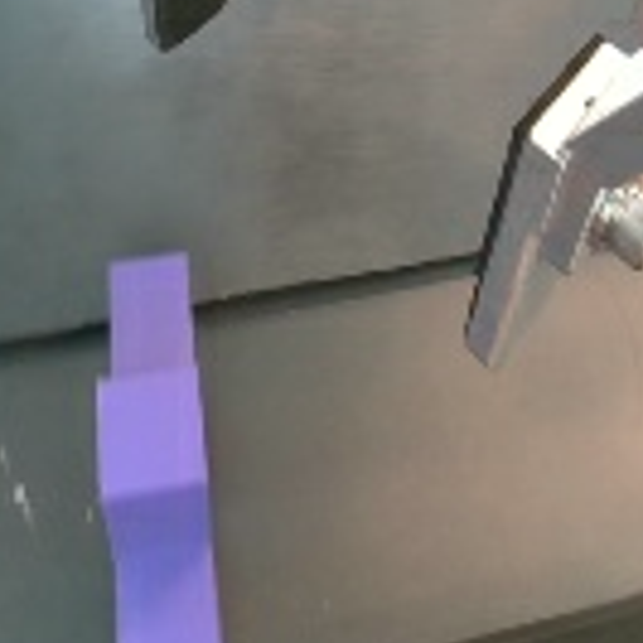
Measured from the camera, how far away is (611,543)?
1.075 feet

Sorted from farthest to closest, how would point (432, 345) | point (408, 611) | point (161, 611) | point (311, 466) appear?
point (432, 345) → point (311, 466) → point (408, 611) → point (161, 611)

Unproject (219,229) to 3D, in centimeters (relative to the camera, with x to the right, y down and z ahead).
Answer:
(-4.8, -3.3, 35.4)

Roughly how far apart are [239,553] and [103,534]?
0.057m

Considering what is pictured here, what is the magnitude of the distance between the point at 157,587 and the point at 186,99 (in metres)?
0.178

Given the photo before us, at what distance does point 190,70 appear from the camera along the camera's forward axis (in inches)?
13.52

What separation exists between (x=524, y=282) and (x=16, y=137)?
26.8 cm

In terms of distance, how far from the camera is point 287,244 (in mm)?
362

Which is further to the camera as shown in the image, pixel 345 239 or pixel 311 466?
pixel 345 239

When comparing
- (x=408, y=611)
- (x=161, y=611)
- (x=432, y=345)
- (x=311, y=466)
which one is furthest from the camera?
(x=432, y=345)

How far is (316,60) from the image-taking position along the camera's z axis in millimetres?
355

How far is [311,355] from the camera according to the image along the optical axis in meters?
0.359

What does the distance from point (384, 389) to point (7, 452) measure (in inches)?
6.68

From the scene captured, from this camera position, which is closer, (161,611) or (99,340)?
(161,611)

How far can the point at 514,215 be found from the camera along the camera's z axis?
4.95 inches

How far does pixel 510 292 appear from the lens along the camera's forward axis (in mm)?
135

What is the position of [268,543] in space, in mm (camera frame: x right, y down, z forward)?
(-22, 69, 315)

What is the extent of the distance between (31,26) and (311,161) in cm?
13.5

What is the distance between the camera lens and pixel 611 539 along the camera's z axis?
0.329 meters

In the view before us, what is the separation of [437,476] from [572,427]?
0.222ft

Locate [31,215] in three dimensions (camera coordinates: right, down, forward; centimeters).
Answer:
(-13.2, -3.6, 33.5)

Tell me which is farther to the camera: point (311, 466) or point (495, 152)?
point (495, 152)

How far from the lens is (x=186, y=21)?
0.580 ft
